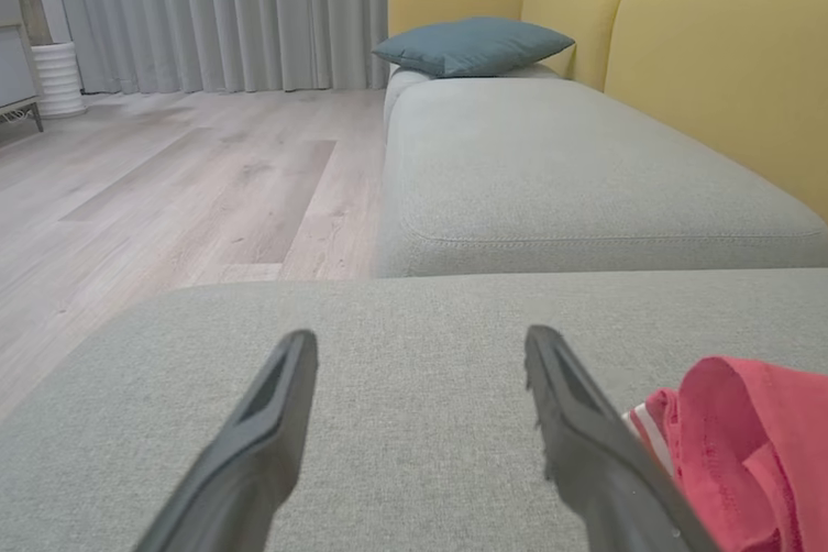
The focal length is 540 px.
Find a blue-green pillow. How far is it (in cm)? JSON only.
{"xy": [484, 45], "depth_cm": 159.6}
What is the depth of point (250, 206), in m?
1.65
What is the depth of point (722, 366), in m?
0.21
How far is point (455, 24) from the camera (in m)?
1.75
